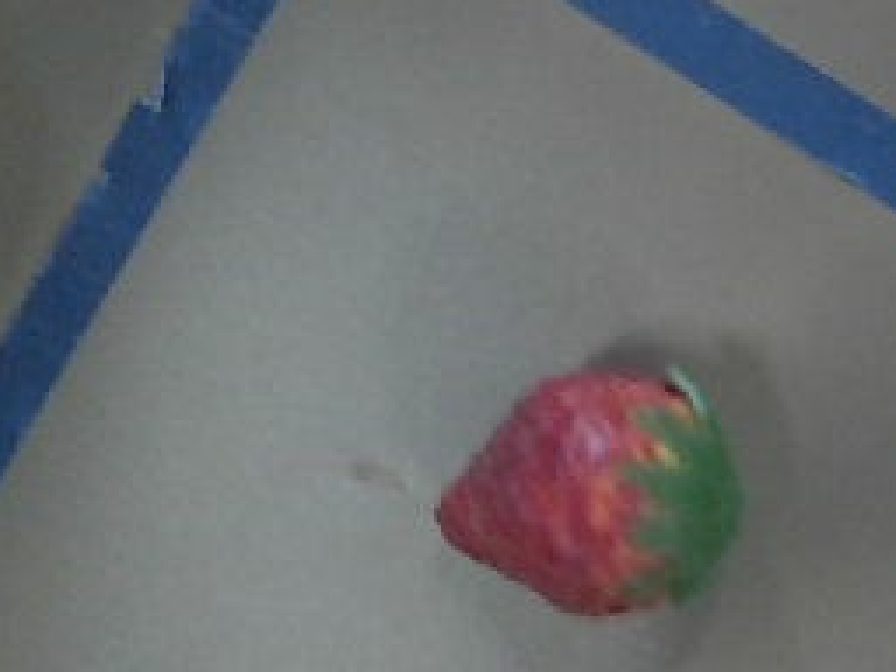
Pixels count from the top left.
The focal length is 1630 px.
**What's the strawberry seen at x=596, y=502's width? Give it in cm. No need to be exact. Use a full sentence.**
A gripper closing on the strawberry seen at x=596, y=502 needs an opening of about 3 cm.

